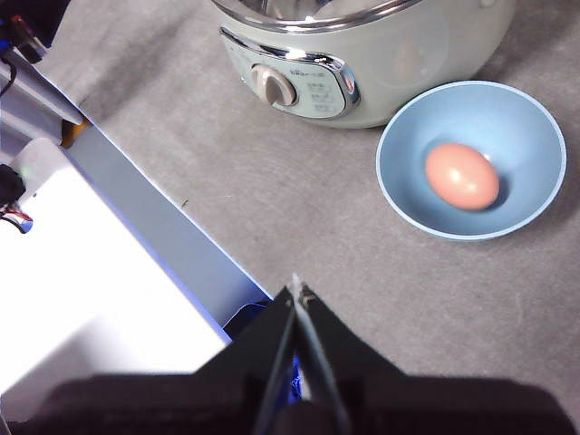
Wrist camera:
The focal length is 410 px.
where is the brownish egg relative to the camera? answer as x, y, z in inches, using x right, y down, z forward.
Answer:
(4.7, -1.1, 11.7)
